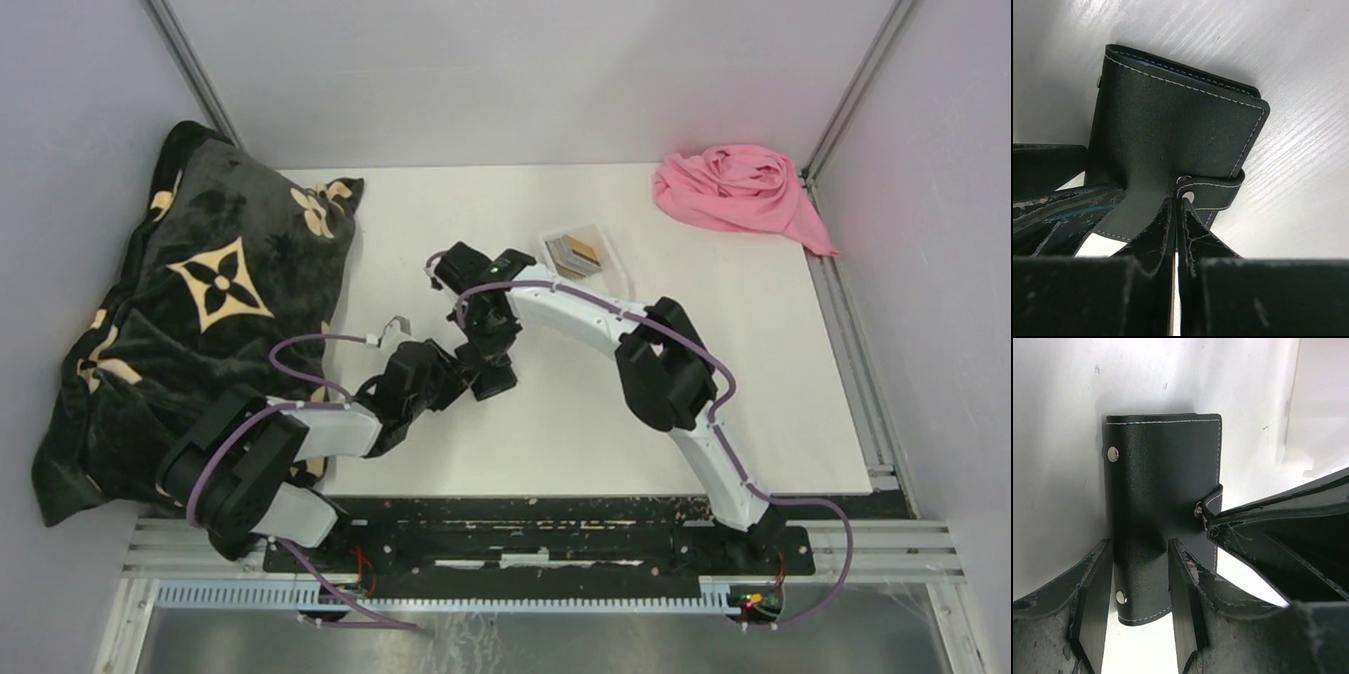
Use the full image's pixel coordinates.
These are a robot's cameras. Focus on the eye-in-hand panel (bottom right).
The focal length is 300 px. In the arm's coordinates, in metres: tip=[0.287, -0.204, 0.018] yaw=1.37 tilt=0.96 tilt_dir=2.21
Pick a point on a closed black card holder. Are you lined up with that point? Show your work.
Closed black card holder: at (1160, 478)
Going straight down, the gripper lands at: (1139, 544)
Offset right in the picture ≈ 0.012 m
Offset up in the picture ≈ 0.032 m
Picture right, in the arm's axes = (cos(yaw), sin(yaw)) = (cos(1.37), sin(1.37)) = (0.199, 0.980)
Picture up, in the arm's axes = (-sin(yaw), cos(yaw)) = (-0.980, 0.199)
Move = offset right * picture right + offset up * picture up = 0.012 * (0.199, 0.980) + 0.032 * (-0.980, 0.199) = (-0.029, 0.018) m
Goal = tip + move = (0.287, -0.204) + (-0.029, 0.018) = (0.258, -0.186) m
Length of the move = sqrt((-0.029)^2 + 0.018^2) = 0.034 m
Lined up (within 0.02 m)? 0.034 >= 0.02, so no
